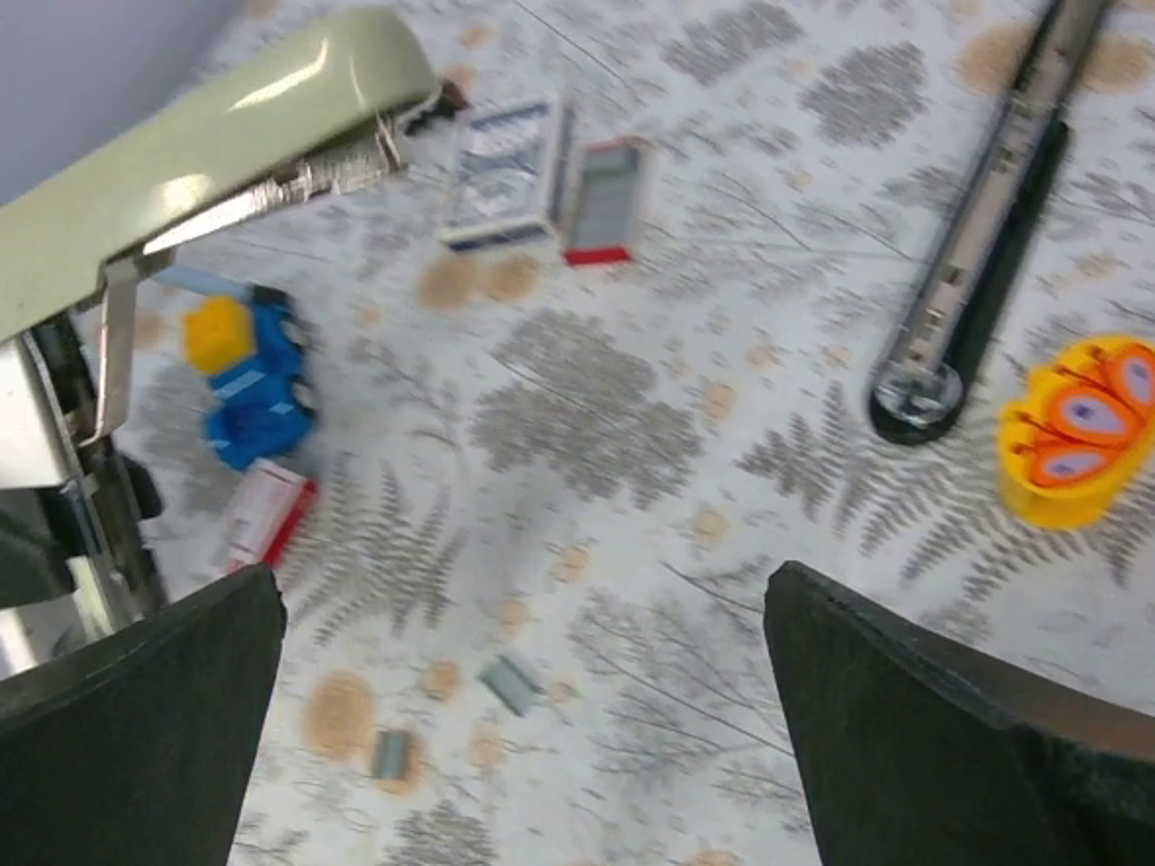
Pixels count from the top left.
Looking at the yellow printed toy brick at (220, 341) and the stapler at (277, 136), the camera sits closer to the stapler.
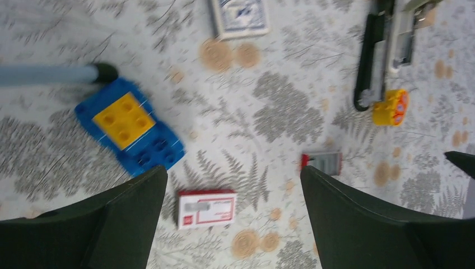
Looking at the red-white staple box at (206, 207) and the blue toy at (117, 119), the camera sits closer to the blue toy.
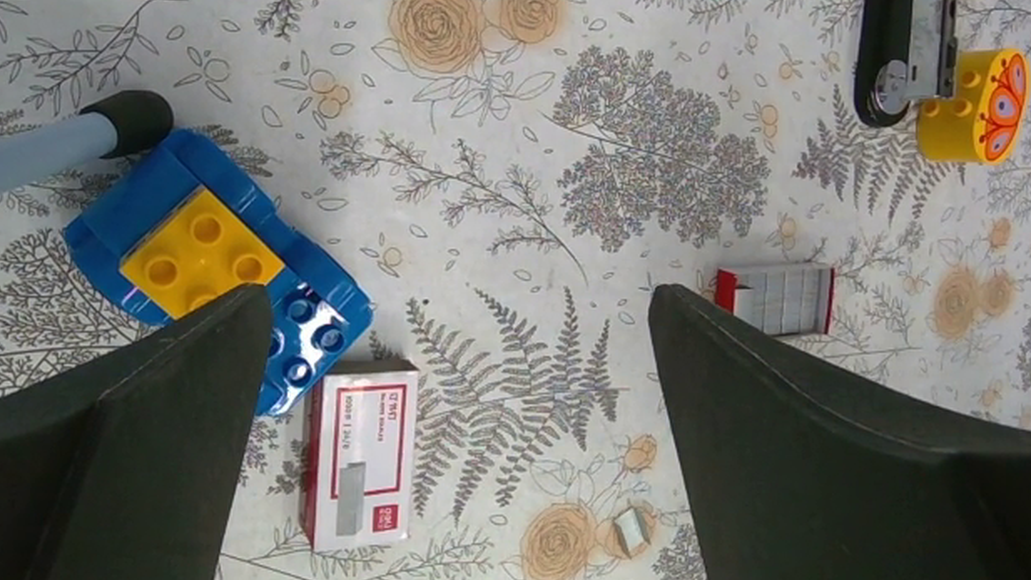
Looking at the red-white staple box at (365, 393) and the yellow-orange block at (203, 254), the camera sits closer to the yellow-orange block.
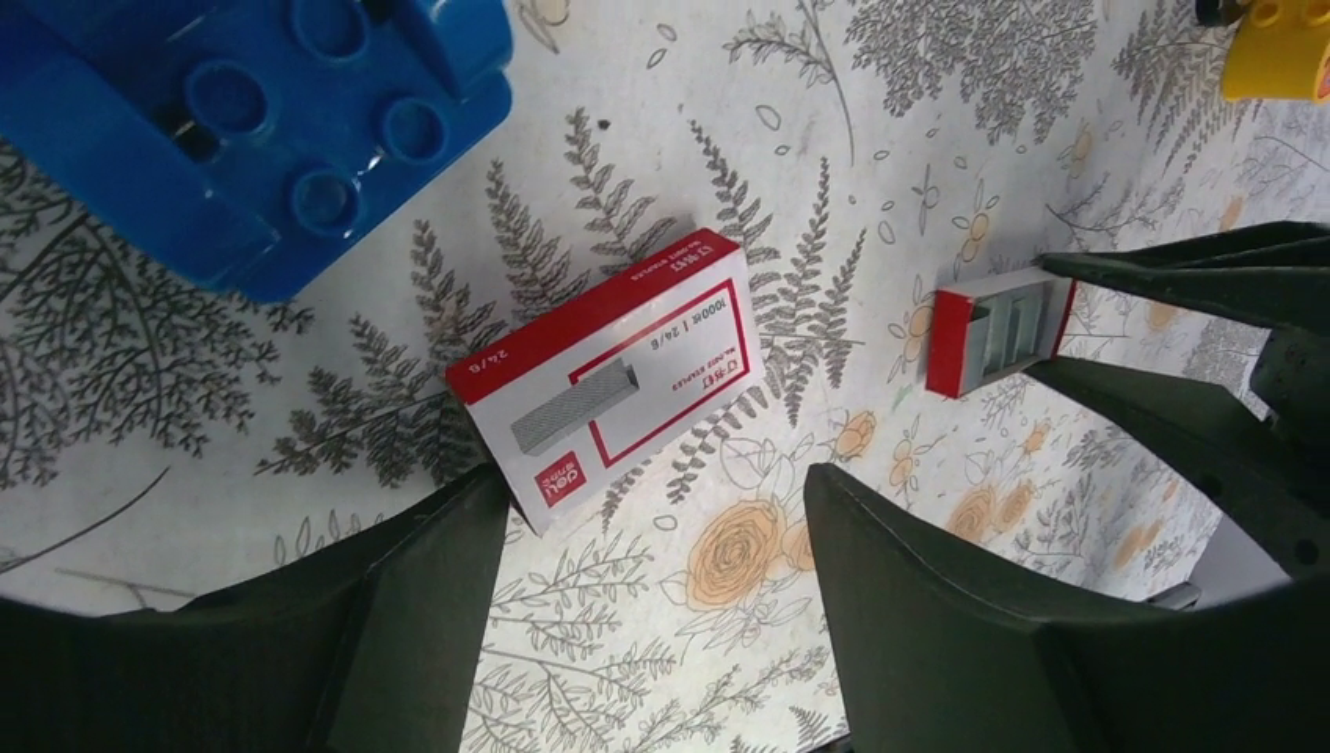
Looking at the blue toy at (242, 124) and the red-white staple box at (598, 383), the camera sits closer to the blue toy.
